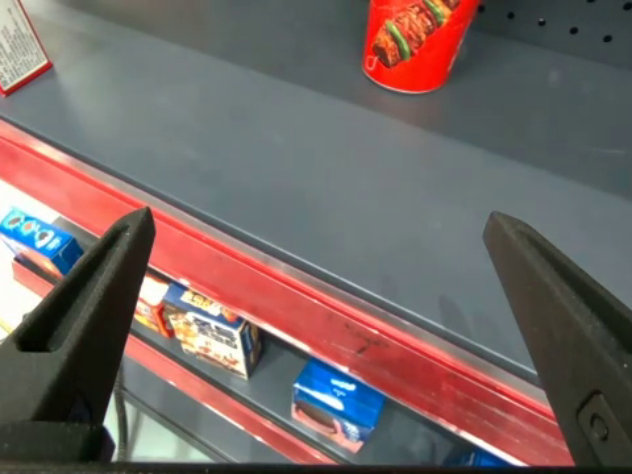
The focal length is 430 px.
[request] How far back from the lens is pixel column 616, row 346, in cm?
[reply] 8.0 centimeters.
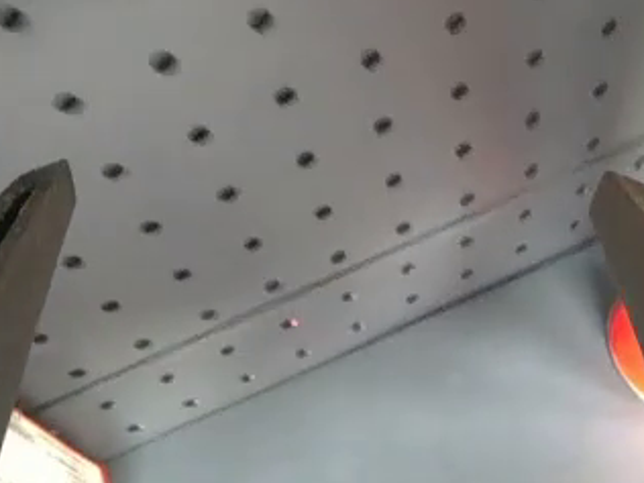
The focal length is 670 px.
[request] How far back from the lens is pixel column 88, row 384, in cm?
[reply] 23.1 centimeters.
